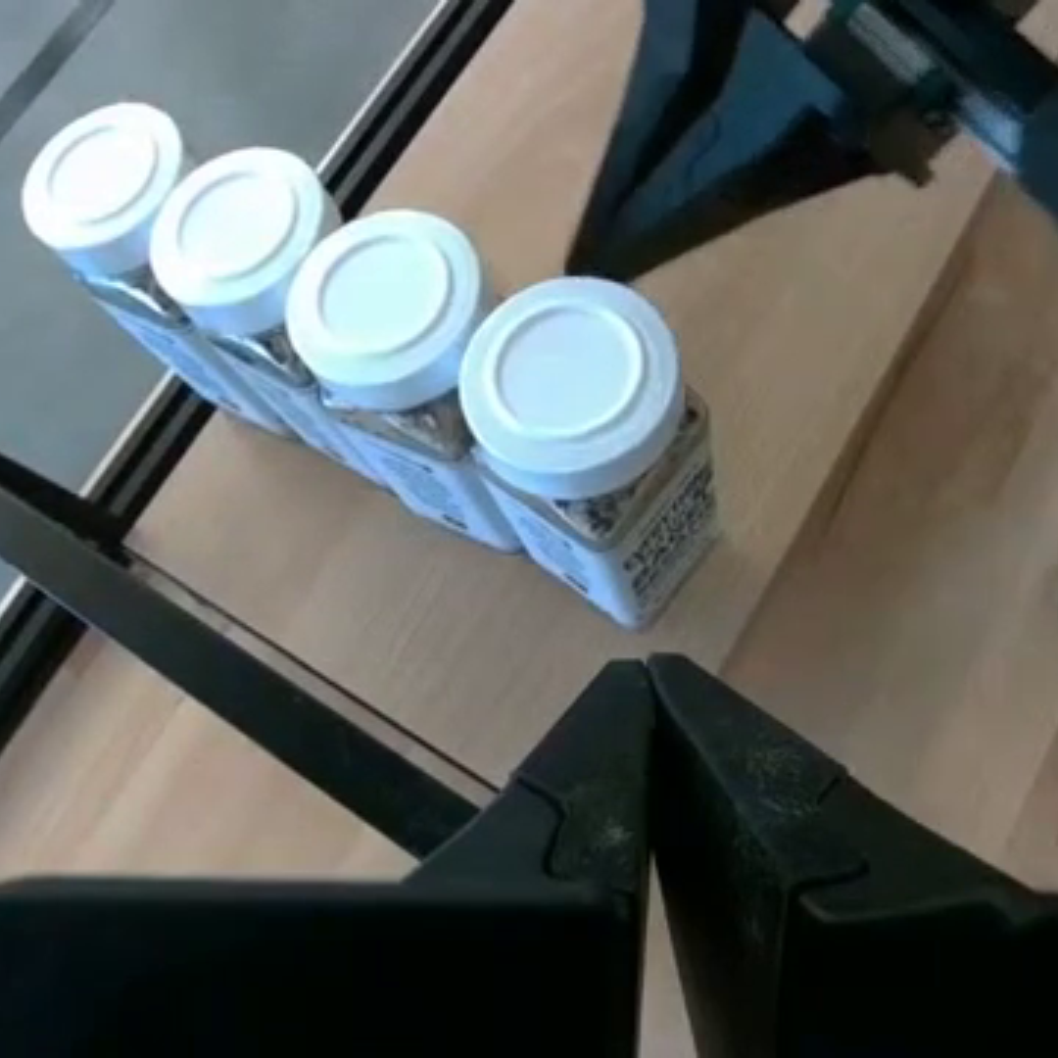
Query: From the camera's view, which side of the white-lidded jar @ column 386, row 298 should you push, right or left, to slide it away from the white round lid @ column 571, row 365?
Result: right
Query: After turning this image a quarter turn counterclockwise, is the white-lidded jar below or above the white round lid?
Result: below
